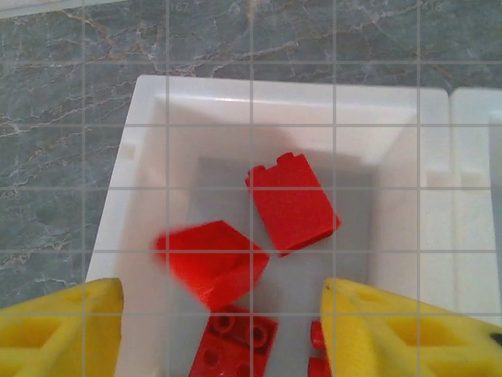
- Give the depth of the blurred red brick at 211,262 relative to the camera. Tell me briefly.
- The camera is separated from the blurred red brick at 211,262 by 14.0cm.
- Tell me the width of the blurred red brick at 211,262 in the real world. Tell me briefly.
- The physical width of the blurred red brick at 211,262 comes out to 4.0cm.
